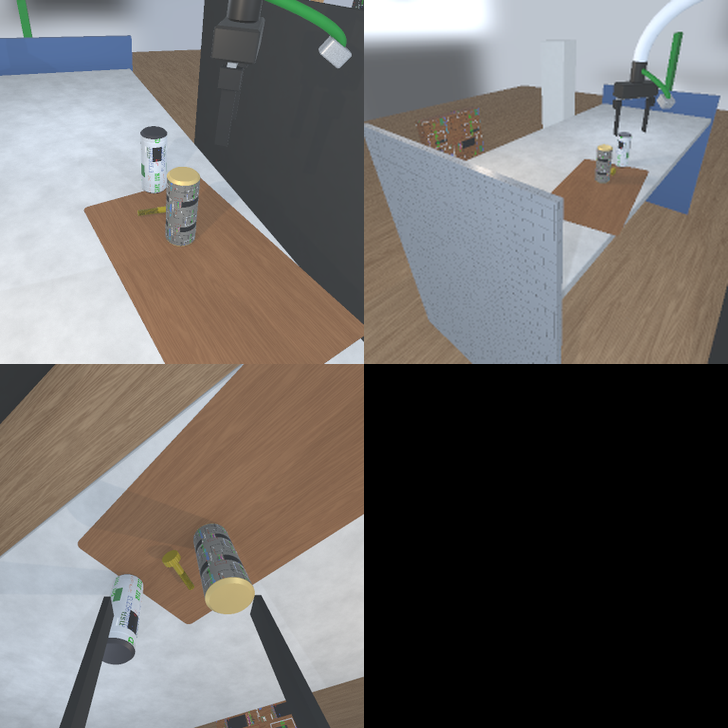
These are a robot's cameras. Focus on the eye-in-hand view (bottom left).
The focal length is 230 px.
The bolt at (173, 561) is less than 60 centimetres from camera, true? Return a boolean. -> True
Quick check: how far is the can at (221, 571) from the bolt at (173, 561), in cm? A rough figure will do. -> 11
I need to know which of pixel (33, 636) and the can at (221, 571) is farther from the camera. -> pixel (33, 636)
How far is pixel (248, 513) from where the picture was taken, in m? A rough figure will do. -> 0.34
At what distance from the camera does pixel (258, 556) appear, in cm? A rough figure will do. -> 38
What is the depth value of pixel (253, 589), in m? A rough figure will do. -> 0.24
